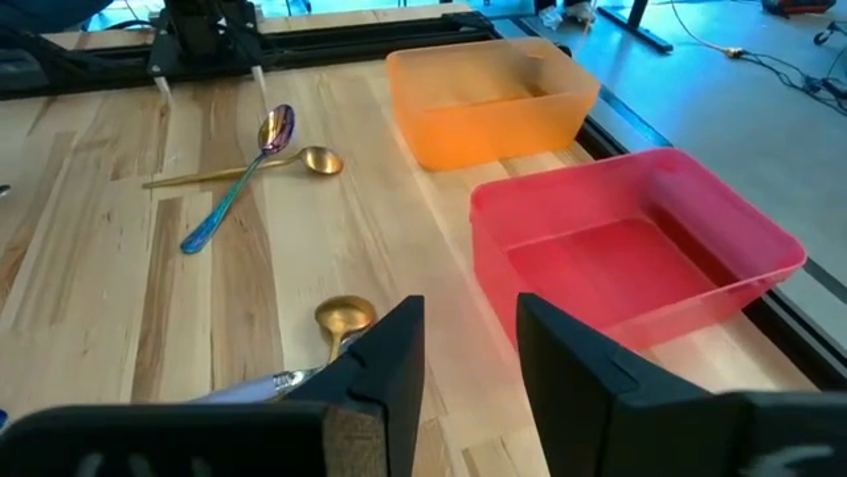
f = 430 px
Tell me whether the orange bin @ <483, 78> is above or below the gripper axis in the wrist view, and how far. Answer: Up: 5.5cm
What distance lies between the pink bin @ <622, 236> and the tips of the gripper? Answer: 28.9cm
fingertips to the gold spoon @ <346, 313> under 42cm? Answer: Yep
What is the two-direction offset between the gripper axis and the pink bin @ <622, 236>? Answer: Right: 14.8cm, then down: 6.7cm
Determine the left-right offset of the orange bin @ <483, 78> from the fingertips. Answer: Right: 4.9cm
